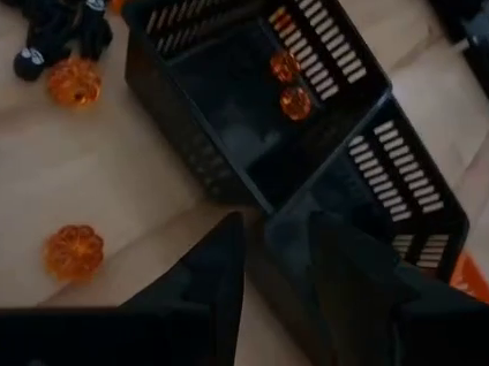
With pixel x increasing to the right, is the small translucent orange pumpkin trinket located at x=75, y=254's x-coordinate minus the image centre's x positive or negative? Format: JSON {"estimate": "negative"}
Suppose two grippers wait at opposite side edges of the image. Which one, right or left, has the shorter reach to the small translucent orange pumpkin trinket located at x=75, y=254? Format: JSON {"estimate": "left"}
